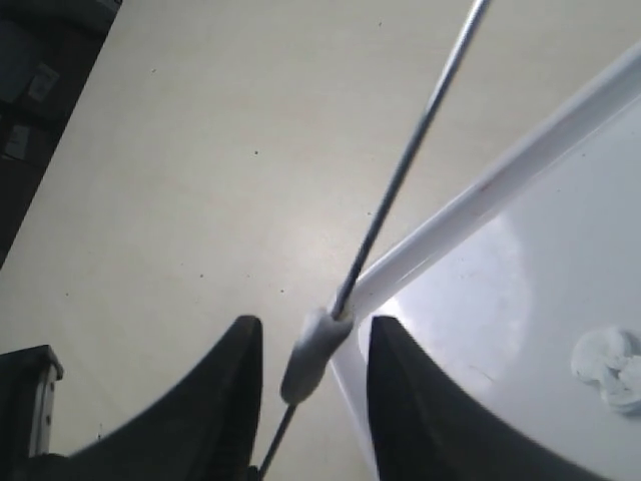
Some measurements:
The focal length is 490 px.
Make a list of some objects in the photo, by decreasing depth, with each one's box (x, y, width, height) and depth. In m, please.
metal rod: [258, 405, 39, 75]; 0.286 m
metal rod: [332, 0, 158, 320]; 0.283 m
white plastic tray: [333, 45, 308, 436]; 0.230 m
white lump: [571, 327, 70, 87]; 0.194 m

